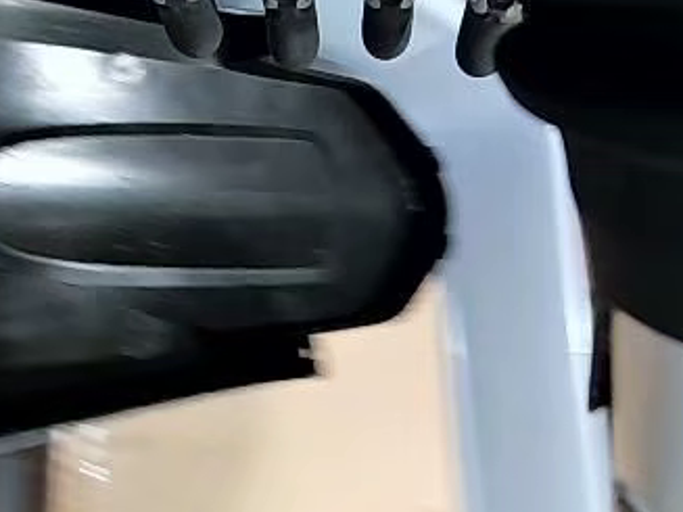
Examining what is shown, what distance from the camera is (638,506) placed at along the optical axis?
0.279 feet

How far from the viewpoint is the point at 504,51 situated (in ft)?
0.229

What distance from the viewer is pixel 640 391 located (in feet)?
0.255

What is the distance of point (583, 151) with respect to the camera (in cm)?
6.5

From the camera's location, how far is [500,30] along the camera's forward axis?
0.161m

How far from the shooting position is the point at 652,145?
0.191 ft

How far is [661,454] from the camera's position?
3.10 inches
